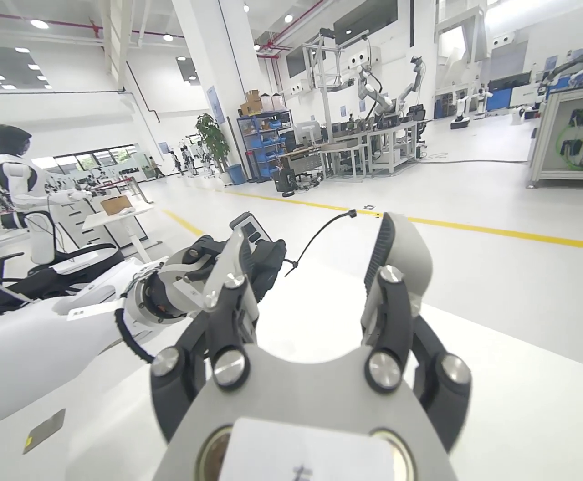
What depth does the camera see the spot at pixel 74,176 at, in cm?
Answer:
539.4
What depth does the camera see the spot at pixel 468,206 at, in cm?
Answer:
221.1
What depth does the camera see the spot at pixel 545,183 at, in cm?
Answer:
230.3
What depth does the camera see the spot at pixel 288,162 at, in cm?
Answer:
428.8
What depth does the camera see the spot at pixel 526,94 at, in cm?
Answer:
569.6
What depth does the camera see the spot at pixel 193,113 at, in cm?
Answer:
686.1
